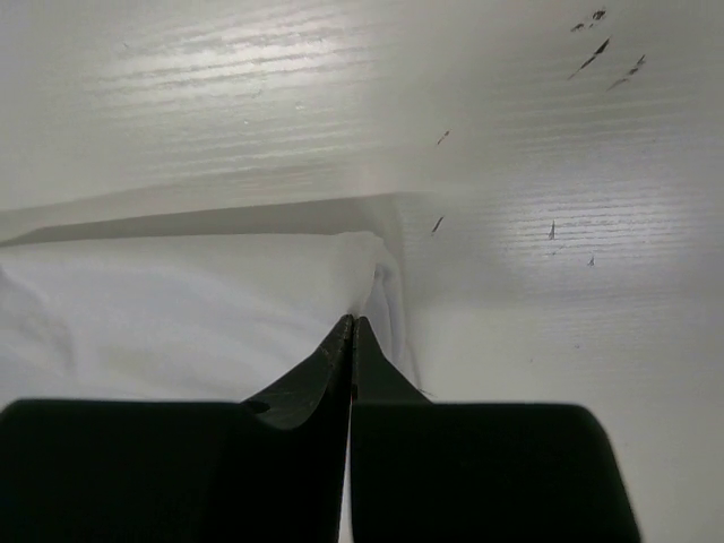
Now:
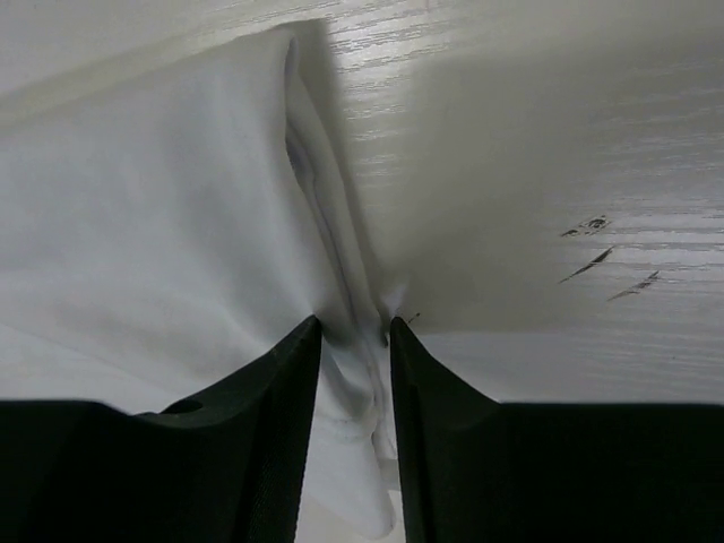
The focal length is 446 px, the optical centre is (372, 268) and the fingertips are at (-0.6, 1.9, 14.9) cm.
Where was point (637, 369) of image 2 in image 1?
[628, 157]
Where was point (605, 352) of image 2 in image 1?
[604, 143]
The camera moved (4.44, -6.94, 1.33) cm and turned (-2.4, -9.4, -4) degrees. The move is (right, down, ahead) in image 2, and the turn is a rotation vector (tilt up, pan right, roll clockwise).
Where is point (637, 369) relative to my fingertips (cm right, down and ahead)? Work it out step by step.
Match in image 1: (628, 157)
Lens distortion: small
Without the rotation = (628, 157) rotated by (2.4, 9.4, 4) degrees = (750, 145)
Parallax in y = 145 - 369 = -224 px
Pixels from centre = 145 - 268 = -123 px
Depth = (focal length · move down - pixels from centre · move ahead) / parallax = (446 · (-6.94) - (-123) · 1.33) / (-224) = (-3095.24 - (-163.59)) / (-224) = -2931.65 / (-224) = 13.1 cm
Right of the camera = (x - centre x) · depth / focal length = (637 - 372) · 13.1 / 446 = 7.8 cm
Down from the camera = (y - centre y) · depth / focal length = (369 - 268) · 13.1 / 446 = 3.0 cm
From the fingertips = (right, down, depth) - fingertips = (7.8, 3.0, 13.1) - (-0.6, 1.9, 14.9) = (8.4, 1.1, -1.8) cm
Would the fingertips close on that exact spot? no
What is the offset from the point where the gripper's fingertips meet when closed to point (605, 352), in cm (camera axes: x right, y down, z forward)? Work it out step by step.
Match in image 1: (604, 143)
Lens distortion: small
Without the rotation = (604, 143) rotated by (2.4, 9.4, 4) degrees = (721, 129)
Parallax in y = 129 - 352 = -223 px
Pixels from centre = 129 - 268 = -139 px
Depth = (focal length · move down - pixels from centre · move ahead) / parallax = (446 · (-6.94) - (-139) · 1.33) / (-223) = (-3095.24 - (-184.87)) / (-223) = -2910.37 / (-223) = 13.1 cm
Right of the camera = (x - centre x) · depth / focal length = (605 - 372) · 13.1 / 446 = 6.8 cm
Down from the camera = (y - centre y) · depth / focal length = (352 - 268) · 13.1 / 446 = 2.5 cm
From the fingertips = (right, down, depth) - fingertips = (6.8, 2.5, 13.1) - (-0.6, 1.9, 14.9) = (7.4, 0.6, -1.8) cm
Would the fingertips close on that exact spot? no
